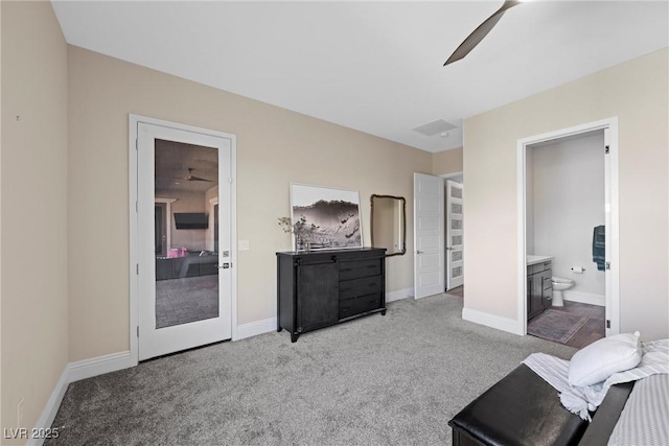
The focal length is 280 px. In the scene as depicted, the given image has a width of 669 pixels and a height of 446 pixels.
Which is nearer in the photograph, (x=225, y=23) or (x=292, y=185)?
(x=225, y=23)

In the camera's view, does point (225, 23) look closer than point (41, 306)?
No

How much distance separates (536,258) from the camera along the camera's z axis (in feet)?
13.9

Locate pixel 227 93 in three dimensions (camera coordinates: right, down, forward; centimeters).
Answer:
(-123, -149, 323)

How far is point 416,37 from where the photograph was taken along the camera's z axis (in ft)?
7.54

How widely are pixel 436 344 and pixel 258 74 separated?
3431 mm

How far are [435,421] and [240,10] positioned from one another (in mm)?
3163

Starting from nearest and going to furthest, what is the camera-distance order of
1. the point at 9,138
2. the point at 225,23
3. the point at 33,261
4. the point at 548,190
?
the point at 9,138 → the point at 33,261 → the point at 225,23 → the point at 548,190

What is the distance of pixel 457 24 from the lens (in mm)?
2160

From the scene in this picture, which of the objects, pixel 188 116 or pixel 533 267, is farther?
pixel 533 267

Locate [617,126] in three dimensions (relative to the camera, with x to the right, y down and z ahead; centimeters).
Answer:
(275, -94, 274)

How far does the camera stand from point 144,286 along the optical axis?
8.86ft

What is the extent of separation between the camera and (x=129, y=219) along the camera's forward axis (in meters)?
2.61

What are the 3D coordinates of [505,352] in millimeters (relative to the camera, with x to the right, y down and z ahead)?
(1756, 1332, 2889)

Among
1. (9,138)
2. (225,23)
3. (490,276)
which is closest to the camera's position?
(9,138)

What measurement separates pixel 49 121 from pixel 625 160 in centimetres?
480

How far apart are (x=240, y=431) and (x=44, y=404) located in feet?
4.14

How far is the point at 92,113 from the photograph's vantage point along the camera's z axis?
8.09 feet

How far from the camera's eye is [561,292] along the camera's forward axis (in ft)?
15.3

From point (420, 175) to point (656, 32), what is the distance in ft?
10.2

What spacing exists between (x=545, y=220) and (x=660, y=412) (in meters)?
5.21

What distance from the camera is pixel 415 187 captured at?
506 centimetres

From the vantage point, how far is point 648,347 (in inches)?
60.3
